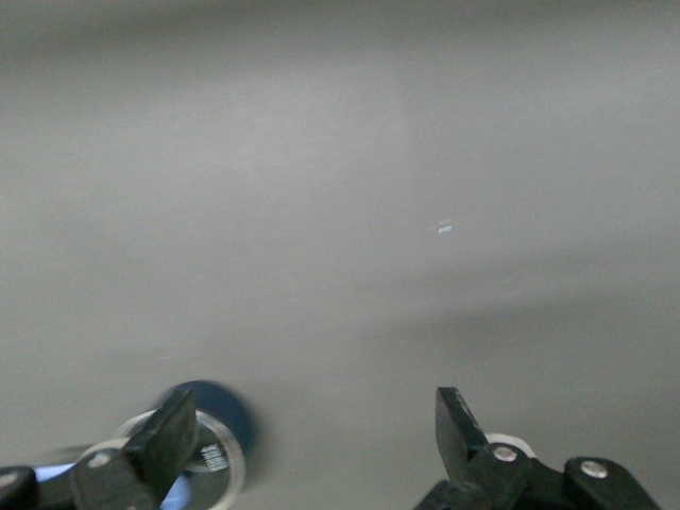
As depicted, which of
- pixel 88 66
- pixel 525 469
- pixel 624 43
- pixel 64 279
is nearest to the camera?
pixel 525 469

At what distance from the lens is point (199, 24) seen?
524 millimetres

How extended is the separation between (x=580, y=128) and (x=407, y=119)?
21.8cm

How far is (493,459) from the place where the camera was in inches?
4.05

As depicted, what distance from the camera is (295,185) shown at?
554 mm

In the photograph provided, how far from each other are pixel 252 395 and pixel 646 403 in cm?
56.7

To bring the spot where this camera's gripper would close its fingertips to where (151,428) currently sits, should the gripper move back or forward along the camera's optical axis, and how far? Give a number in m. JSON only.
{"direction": "back", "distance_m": 0.043}

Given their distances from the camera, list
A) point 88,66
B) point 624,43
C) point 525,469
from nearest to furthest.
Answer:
point 525,469, point 624,43, point 88,66

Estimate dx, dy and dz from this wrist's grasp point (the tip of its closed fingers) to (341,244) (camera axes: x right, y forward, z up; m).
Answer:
(0.008, 0.401, 0.082)

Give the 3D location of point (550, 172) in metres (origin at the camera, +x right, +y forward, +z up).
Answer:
(0.267, 0.528, 0.112)

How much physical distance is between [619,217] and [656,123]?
12.0 cm

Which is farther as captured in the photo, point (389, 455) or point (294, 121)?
point (389, 455)

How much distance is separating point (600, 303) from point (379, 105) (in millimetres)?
398

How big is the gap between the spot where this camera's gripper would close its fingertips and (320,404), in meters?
0.47

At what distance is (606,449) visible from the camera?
594 millimetres

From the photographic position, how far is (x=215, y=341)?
0.60 meters

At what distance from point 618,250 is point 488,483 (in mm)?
559

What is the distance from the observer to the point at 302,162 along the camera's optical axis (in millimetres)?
548

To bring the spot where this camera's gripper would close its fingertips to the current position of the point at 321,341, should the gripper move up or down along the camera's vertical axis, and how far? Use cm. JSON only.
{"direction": "down", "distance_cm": 5.6}

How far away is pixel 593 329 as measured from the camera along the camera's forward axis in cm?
56.2

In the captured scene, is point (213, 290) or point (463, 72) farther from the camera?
point (213, 290)

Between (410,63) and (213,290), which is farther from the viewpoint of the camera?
(213,290)

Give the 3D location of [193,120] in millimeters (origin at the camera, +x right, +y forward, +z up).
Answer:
(-200, 547, 186)

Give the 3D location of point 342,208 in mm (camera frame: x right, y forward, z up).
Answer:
(-1, 555, 68)

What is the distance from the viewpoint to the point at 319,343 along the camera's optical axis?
1.950 ft

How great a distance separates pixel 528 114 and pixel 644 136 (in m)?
0.15

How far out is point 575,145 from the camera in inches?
20.44
